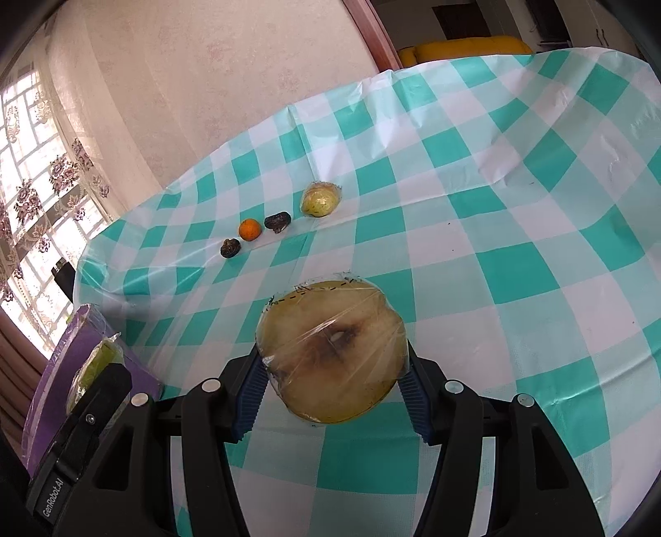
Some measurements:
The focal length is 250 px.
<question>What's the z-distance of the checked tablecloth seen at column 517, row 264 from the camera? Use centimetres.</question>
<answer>16 centimetres.</answer>
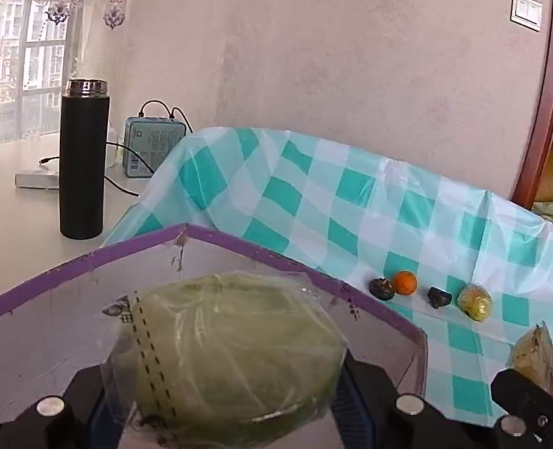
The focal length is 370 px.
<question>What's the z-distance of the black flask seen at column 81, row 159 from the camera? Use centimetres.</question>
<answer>43 centimetres.</answer>
